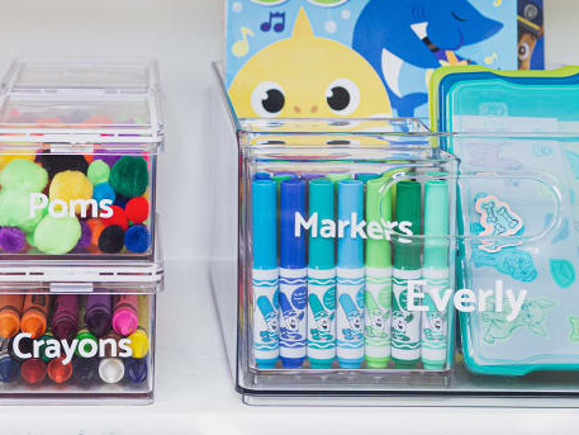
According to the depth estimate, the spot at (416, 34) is 5 feet from the camera.
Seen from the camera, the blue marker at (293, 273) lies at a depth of 4 feet.
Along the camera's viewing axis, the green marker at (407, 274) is 4 feet out.
